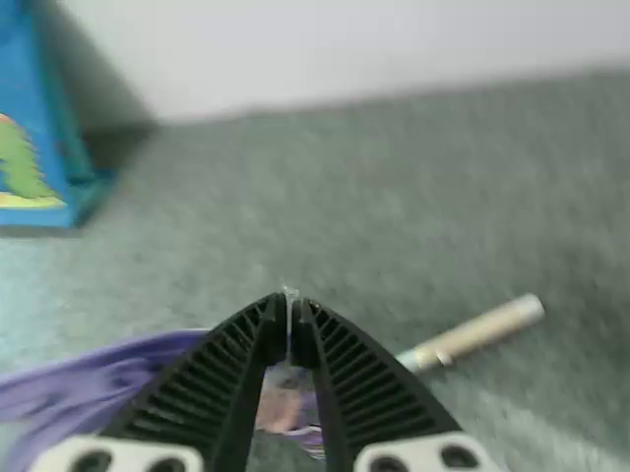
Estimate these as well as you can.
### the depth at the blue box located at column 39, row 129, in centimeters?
45.1 centimeters.

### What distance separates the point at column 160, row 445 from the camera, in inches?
3.0 inches.

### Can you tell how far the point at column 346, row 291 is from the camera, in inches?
12.7 inches.

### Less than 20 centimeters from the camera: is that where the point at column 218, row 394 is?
Yes.

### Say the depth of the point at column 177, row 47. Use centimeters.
43.9 centimeters.

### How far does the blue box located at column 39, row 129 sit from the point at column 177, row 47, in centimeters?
16.4 centimeters.

